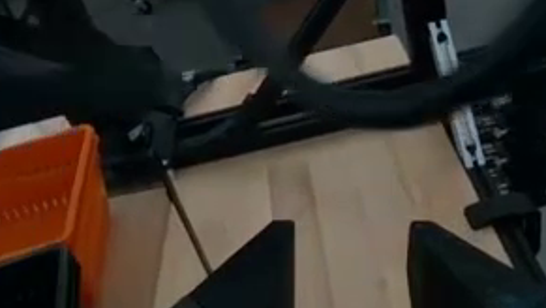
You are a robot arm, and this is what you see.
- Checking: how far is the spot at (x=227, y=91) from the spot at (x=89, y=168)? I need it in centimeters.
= 44.2
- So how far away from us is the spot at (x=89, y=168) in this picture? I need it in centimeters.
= 39.4
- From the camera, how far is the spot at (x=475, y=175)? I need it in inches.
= 23.4
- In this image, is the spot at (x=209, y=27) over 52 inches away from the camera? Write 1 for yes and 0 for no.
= 1
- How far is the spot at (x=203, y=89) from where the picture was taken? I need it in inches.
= 33.2
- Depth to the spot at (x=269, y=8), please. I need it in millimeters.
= 2249
